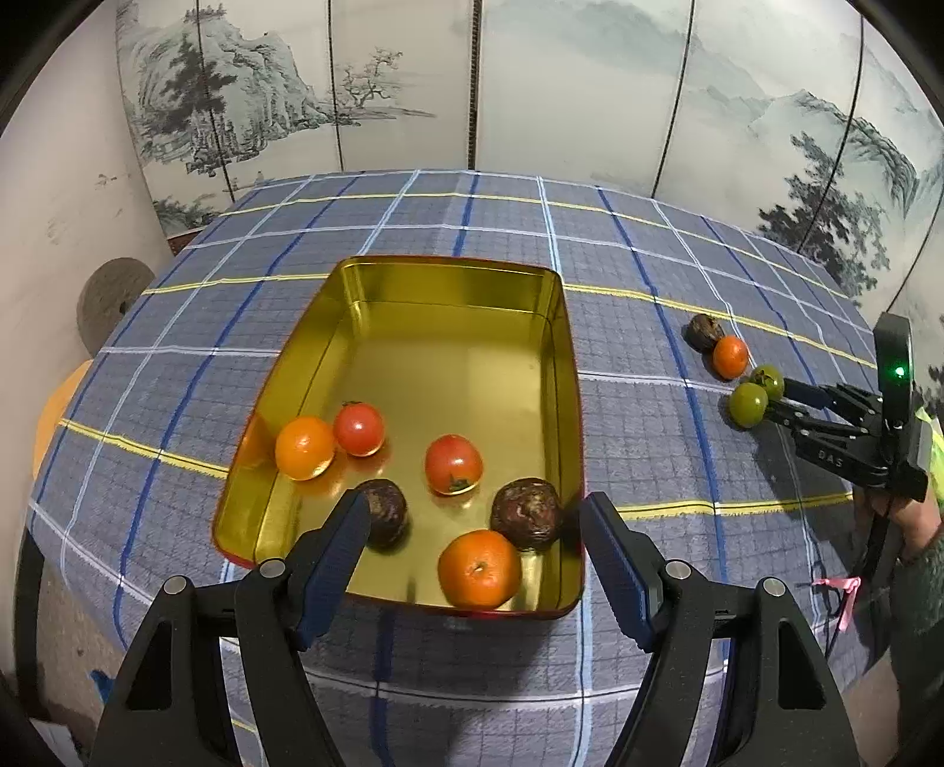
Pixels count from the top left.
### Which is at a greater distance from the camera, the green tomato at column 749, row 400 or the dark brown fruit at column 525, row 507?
the green tomato

